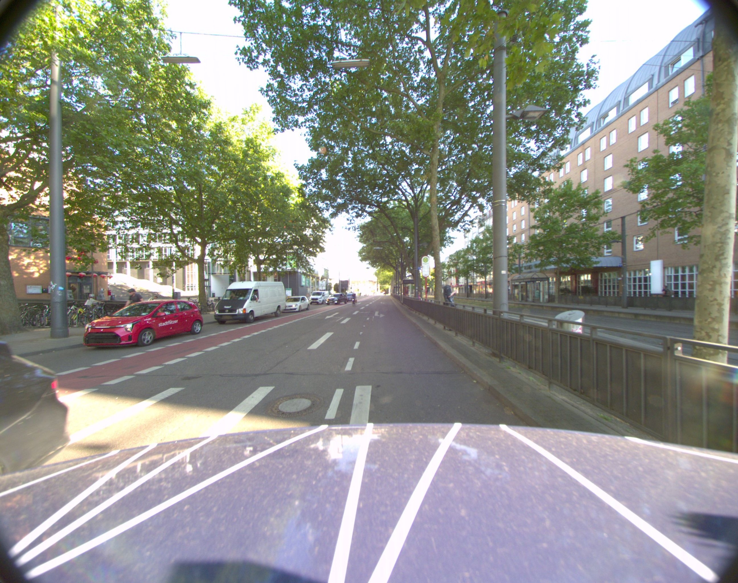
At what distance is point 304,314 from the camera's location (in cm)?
2105

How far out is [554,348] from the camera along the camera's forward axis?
10.9 feet

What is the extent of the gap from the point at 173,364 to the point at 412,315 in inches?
478

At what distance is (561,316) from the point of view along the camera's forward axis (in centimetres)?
1633

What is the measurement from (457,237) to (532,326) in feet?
140

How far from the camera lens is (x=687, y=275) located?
29.6 m

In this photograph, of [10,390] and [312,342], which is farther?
[312,342]

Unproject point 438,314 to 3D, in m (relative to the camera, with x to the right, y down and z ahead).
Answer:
(2.58, 0.75, 9.76)

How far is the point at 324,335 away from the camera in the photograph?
10.4 meters

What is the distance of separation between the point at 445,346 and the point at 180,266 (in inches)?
1120

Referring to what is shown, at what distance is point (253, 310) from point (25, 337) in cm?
835

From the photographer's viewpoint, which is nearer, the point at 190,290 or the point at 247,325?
the point at 247,325

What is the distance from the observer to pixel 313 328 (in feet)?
41.1

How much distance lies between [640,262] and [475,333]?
3656cm

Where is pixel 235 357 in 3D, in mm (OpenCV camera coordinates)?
(-3735, 1737, 7163)

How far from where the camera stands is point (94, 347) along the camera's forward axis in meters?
7.59

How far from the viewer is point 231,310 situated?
45.9 feet

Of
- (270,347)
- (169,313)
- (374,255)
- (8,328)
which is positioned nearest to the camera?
(270,347)

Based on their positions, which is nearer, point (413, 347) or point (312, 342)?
point (413, 347)

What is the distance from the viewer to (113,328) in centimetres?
780

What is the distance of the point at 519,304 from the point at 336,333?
2224cm

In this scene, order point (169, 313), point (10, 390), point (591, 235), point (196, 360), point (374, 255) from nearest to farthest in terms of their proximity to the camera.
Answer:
point (10, 390), point (196, 360), point (169, 313), point (591, 235), point (374, 255)

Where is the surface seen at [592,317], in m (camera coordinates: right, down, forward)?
(13.27, 1.40, 15.46)
